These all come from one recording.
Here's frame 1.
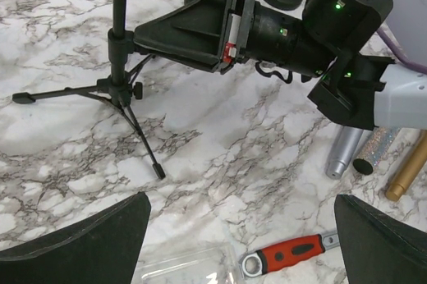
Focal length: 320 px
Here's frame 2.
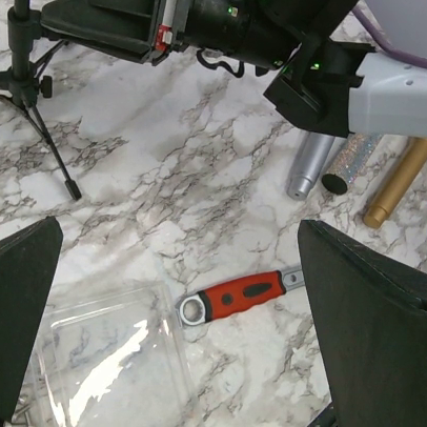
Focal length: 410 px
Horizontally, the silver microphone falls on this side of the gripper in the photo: right
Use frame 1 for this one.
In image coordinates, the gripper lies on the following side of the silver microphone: left.
